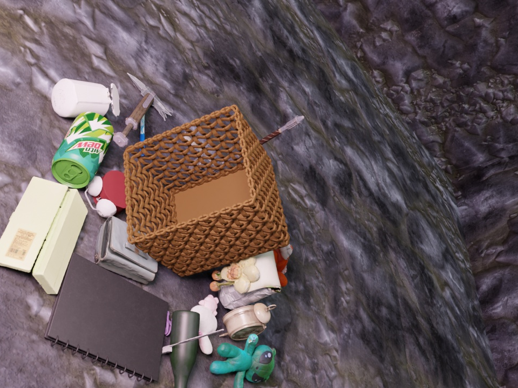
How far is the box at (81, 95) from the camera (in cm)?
103.9
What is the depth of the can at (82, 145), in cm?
96.4
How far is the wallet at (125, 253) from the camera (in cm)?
96.9
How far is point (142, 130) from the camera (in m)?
1.169
